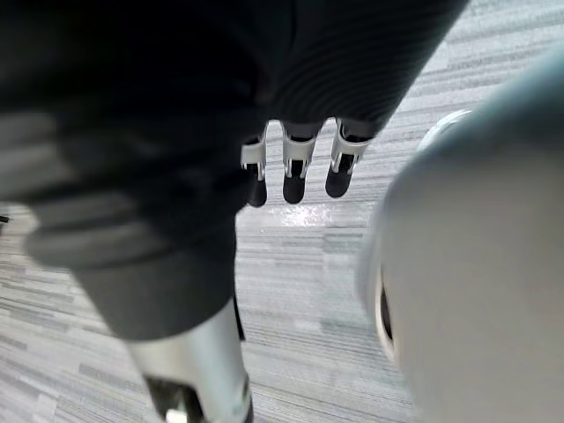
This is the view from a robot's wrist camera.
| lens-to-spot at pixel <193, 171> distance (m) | 0.053 |
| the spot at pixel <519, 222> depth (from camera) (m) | 0.142 |
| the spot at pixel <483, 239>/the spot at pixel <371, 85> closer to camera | spot at pixel <371, 85> |
